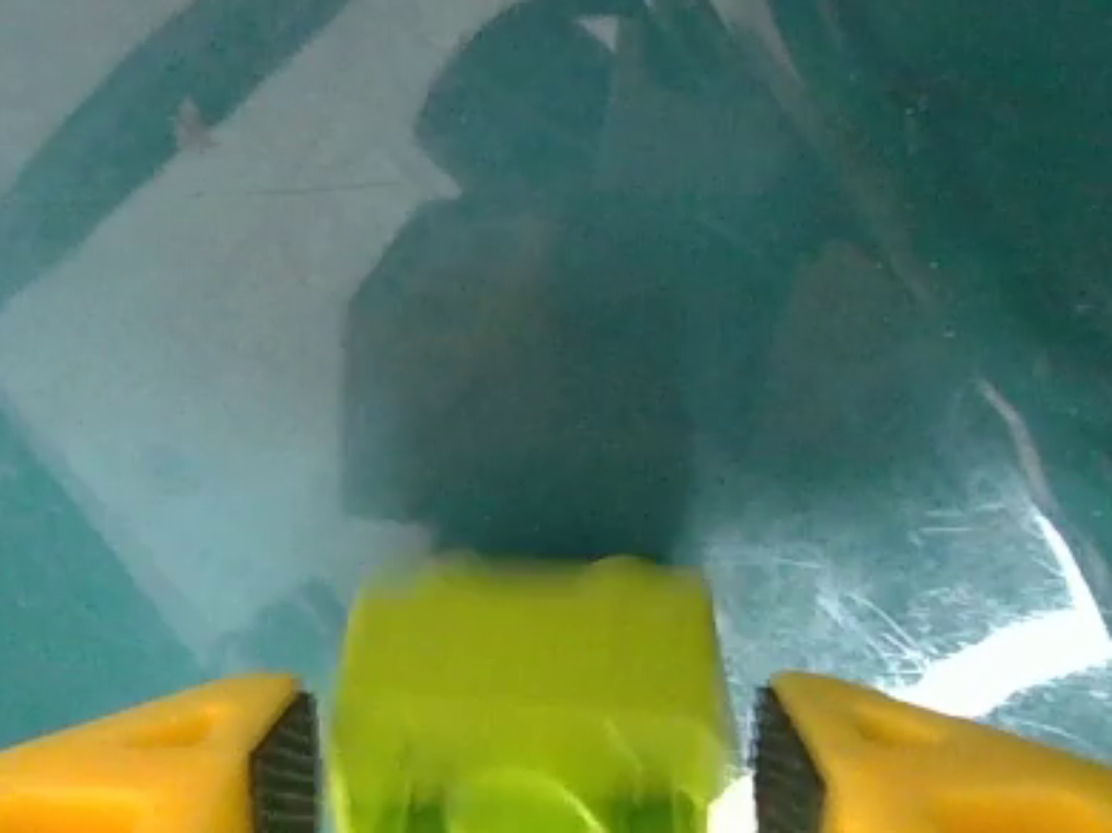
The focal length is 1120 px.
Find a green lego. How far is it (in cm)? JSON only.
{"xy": [528, 740], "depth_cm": 8.7}
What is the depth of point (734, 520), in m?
0.106
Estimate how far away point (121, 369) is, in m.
0.111
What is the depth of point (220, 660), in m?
0.120
